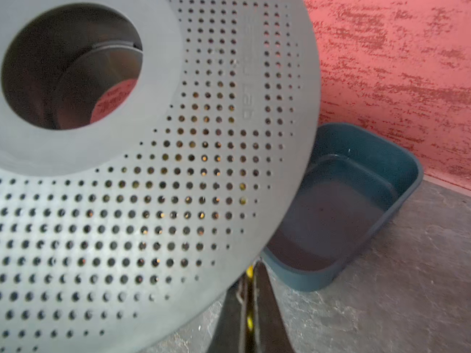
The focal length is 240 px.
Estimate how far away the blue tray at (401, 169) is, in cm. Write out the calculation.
Real size ≈ 23.8 cm
Opposite edges: (306, 292), (378, 135)
Size in pixels = √((378 - 306)² + (292 - 135)²) = 173 px
Distance = focal length × real size / size in pixels = 240 × 23.8 / 173 = 33.0 cm
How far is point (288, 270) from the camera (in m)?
0.242
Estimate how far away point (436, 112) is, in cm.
35.3
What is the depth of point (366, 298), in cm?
27.4
